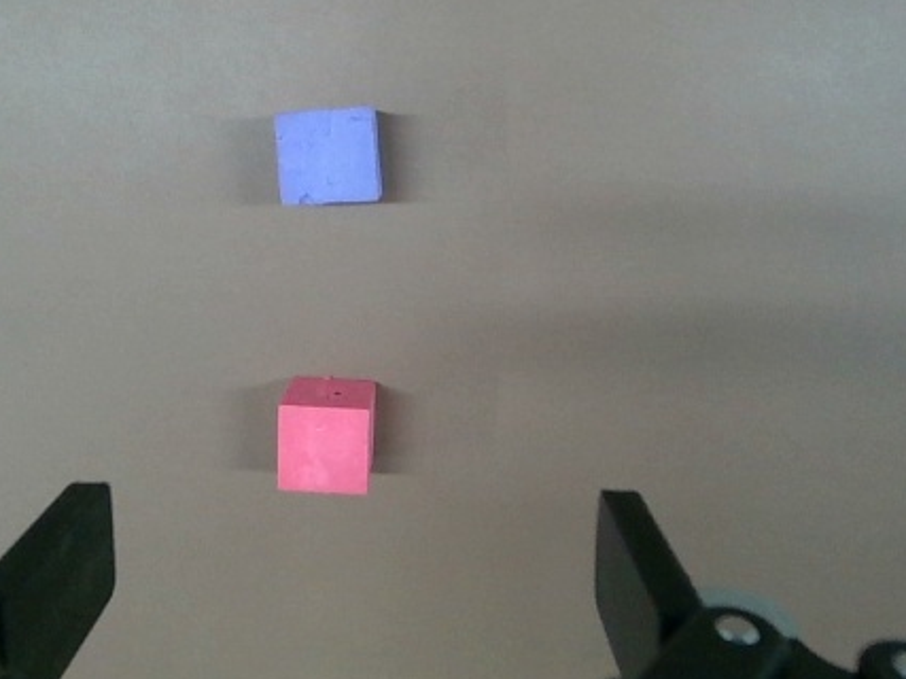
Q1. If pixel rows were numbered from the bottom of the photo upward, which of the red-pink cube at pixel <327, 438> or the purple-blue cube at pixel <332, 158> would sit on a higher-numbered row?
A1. the purple-blue cube

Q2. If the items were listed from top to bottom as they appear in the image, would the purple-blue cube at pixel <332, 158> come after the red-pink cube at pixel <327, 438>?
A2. no

